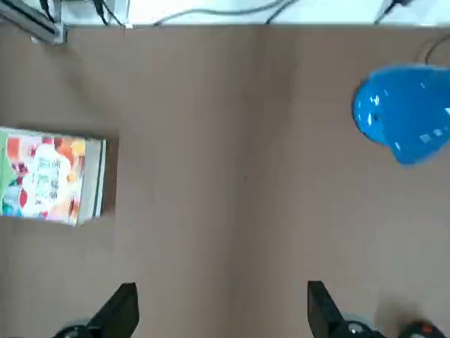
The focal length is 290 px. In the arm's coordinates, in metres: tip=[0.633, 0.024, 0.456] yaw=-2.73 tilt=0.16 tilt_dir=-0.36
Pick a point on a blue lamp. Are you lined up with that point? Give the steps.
Blue lamp: pixel (410, 108)
Where the gripper would land: (263, 207)
Error right in the picture ≈ 0.151 m
Error up in the picture ≈ 0.121 m
Picture right, in the arm's axes = (cos(yaw), sin(yaw)) = (cos(-2.73), sin(-2.73)) = (-0.916, -0.400)
Picture up, in the arm's axes = (-sin(yaw), cos(yaw)) = (0.400, -0.916)
Move = error right × picture right + error up × picture up = 0.151 × (-0.916, -0.400) + 0.121 × (0.400, -0.916) = (-0.090, -0.171) m
New position = tip + move = (0.633, 0.024) + (-0.090, -0.171) = (0.543, -0.147) m
Distance to move = √((-0.090)² + (-0.171)²) = 0.193 m
Lined up (within 0.02 m)? 0.193 ≥ 0.02, so no
